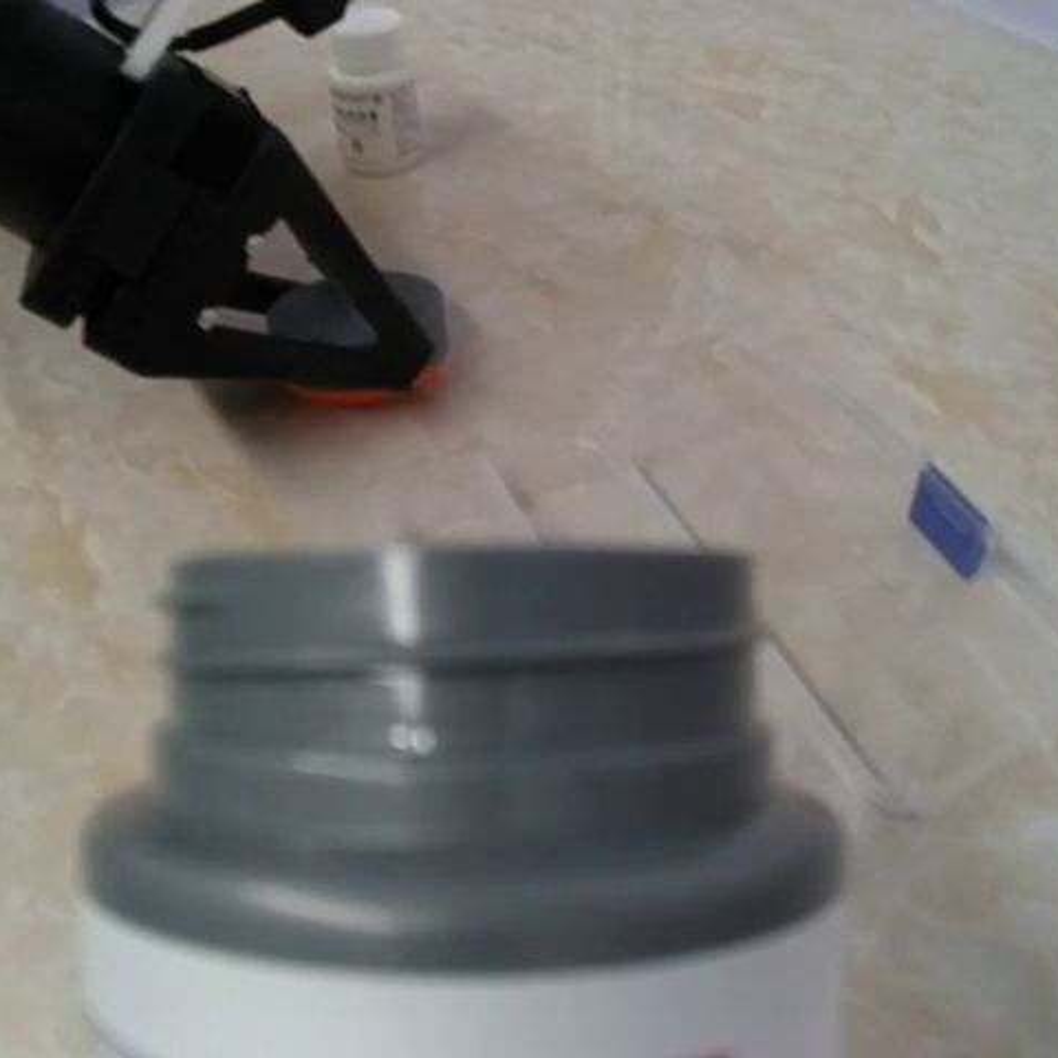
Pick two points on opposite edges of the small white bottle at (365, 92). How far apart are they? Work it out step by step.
Actual size ≈ 3.2 cm
Opposite edges: (332, 99), (414, 84)
Size in the image = √((414 − 332)² + (99 − 84)²) = 83 px
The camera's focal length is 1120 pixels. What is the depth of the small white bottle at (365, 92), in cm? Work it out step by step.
Distance from the camera = focal length × actual size / size in the image = 1120 × 3.2 / 83 = 43.2 cm
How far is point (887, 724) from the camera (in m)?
0.238
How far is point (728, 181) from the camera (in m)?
0.411
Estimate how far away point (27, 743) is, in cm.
25.1
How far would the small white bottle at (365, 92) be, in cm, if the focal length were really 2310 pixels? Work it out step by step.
Distance from the camera = focal length × actual size / size in the image = 2310 × 3.2 / 83 = 89.1 cm
